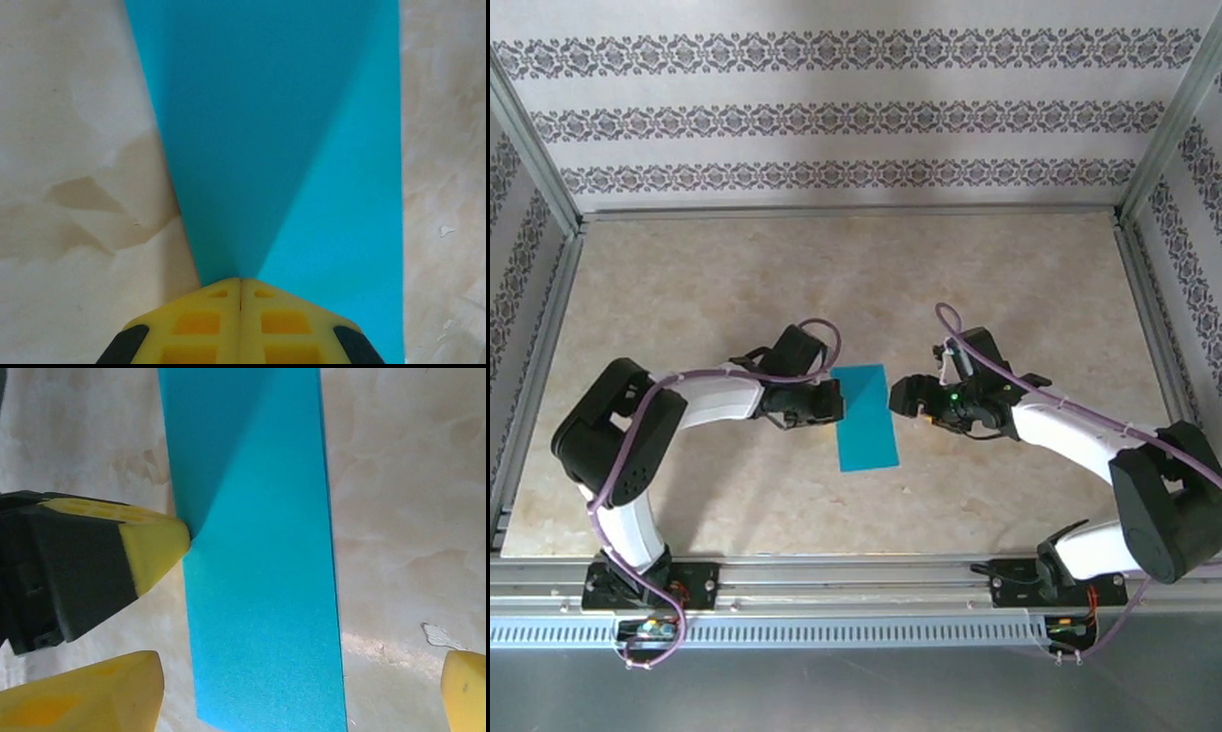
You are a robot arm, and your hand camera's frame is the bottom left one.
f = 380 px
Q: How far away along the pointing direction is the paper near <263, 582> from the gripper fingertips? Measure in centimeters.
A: 7.6 cm
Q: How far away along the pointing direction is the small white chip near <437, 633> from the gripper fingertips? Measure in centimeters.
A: 3.0 cm
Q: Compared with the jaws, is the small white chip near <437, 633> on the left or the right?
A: right
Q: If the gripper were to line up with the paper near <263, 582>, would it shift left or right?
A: left
